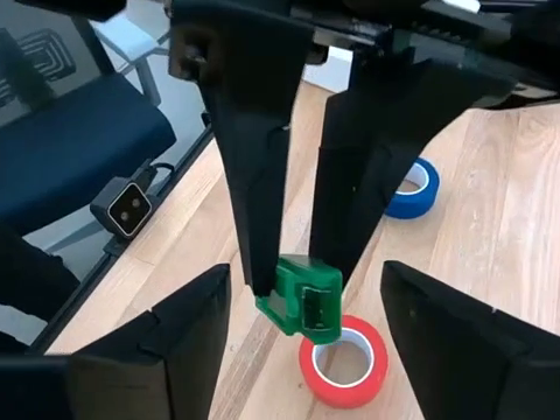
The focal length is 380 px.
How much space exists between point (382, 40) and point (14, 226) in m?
1.06

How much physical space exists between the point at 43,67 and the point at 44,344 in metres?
1.08

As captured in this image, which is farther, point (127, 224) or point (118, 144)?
point (118, 144)

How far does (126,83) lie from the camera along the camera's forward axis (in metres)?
1.17

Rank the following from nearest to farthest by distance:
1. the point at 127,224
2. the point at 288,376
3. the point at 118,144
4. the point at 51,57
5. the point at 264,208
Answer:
the point at 264,208
the point at 288,376
the point at 127,224
the point at 118,144
the point at 51,57

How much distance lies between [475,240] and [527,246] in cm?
4.0

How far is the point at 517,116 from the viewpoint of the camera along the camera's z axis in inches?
16.42

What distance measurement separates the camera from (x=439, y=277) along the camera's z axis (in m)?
0.32

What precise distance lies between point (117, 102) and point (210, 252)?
0.93 m

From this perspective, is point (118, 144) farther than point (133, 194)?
Yes

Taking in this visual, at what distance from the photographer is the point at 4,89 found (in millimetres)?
1077

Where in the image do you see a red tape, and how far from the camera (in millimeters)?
(343, 362), 284 millimeters

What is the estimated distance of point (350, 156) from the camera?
115 millimetres

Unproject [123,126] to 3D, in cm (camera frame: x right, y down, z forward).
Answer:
(-43.3, -23.0, 102.8)

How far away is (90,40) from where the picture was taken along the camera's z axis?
3.688 feet

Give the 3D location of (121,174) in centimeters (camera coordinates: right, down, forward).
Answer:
(-42.7, -9.6, 100.8)

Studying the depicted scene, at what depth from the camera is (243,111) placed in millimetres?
94

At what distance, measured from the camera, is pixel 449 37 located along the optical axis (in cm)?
11.1

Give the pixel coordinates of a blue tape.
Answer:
[406,186]
